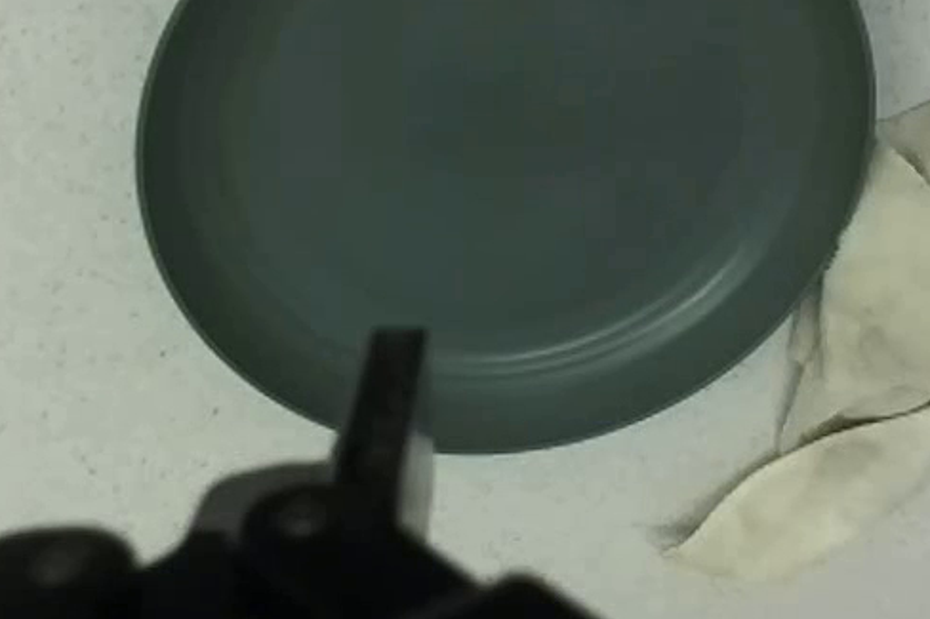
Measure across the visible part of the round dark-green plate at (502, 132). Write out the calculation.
Physical size ≈ 24.6 cm
Edge pixels: (161, 44), (852, 205)
Apparent size = sqrt((852 - 161)^2 + (205 - 44)^2) = 710 px
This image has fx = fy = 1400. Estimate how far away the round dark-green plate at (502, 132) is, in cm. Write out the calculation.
Distance = focal length * physical size / apparent size = 1400 * 24.6 / 710 = 48.5 cm
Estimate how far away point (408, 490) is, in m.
0.133
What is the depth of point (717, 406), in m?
0.591
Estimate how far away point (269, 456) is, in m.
0.566
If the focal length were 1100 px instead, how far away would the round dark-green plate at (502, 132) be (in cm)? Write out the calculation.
Distance = focal length * physical size / apparent size = 1100 * 24.6 / 710 = 38.1 cm
